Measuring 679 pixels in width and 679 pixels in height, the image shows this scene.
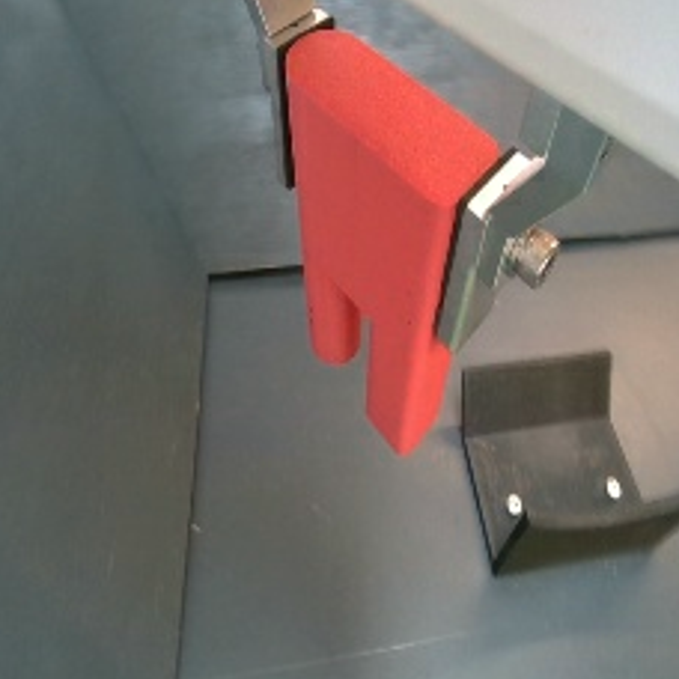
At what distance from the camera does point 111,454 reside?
298 mm

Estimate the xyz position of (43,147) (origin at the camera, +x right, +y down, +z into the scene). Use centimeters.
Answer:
(-21.5, -10.5, 33.6)

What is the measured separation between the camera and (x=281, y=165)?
6.31 inches

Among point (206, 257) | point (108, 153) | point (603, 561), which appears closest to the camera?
point (603, 561)

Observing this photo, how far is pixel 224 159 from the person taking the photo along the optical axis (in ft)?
1.376

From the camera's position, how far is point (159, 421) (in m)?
0.334

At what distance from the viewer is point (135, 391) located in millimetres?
327

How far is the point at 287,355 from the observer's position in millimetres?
399

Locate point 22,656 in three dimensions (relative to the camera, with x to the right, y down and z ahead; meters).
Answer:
(-0.154, 0.115, 0.229)

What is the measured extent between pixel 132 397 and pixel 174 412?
0.033m

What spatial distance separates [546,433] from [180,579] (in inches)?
10.89

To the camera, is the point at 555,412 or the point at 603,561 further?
the point at 555,412

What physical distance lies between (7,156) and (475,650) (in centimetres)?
39.2

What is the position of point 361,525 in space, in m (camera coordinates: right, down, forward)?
(0.016, 0.099, 0.333)

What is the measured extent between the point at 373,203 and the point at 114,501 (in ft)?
0.799

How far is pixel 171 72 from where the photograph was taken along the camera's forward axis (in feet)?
1.338

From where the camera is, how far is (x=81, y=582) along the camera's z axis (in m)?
0.259

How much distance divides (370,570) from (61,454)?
201 mm

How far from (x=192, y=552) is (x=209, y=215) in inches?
8.64

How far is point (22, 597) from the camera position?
0.776ft

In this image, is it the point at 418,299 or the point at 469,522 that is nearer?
the point at 418,299

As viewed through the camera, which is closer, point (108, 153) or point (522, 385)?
point (522, 385)

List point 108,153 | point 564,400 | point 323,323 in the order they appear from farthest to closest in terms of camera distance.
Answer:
point 108,153
point 564,400
point 323,323
